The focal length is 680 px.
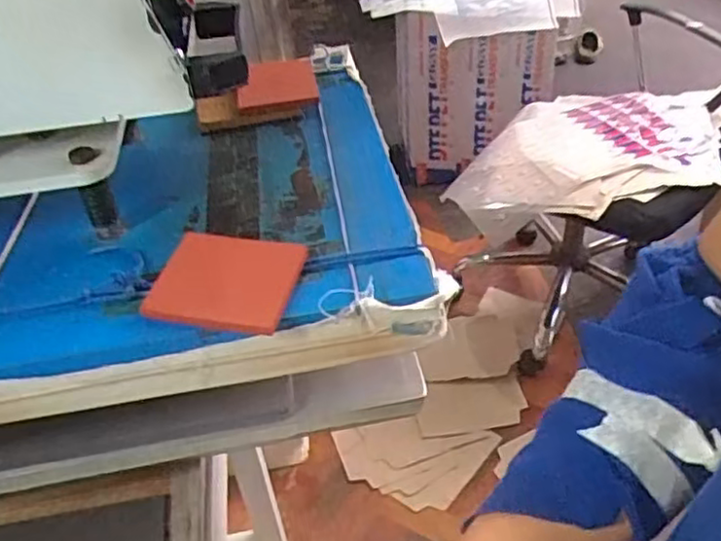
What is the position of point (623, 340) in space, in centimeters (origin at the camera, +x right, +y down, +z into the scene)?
(13.0, 3.4, 33.7)

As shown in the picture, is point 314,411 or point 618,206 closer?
point 314,411

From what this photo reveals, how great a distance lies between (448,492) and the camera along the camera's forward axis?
1.493 meters

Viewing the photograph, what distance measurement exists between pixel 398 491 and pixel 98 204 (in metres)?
1.147

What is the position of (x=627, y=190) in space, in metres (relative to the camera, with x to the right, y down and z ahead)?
(0.561, -0.169, 1.421)

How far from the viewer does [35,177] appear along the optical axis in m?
0.468

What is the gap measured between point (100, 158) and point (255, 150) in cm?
16.0

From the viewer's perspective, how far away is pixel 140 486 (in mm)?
603

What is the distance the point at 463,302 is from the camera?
6.342 feet

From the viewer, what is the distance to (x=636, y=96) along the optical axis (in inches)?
67.99

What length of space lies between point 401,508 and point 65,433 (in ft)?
3.485

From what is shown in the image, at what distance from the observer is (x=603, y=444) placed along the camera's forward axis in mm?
333

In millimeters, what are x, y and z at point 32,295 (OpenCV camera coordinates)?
(-221, 17, 467)

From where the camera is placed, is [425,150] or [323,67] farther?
[425,150]

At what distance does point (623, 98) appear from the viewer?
1.711 metres

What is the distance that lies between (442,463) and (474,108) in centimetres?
130.8

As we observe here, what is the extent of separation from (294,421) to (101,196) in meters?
0.230

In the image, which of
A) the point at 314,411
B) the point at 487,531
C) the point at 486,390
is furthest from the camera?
the point at 486,390

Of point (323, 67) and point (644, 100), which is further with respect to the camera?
point (644, 100)

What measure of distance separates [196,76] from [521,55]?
1.944 meters

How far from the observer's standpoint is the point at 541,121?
164.9cm

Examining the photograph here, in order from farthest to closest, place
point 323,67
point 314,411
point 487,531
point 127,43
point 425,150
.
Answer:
point 425,150 → point 323,67 → point 314,411 → point 127,43 → point 487,531

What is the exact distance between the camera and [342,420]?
55.9 centimetres
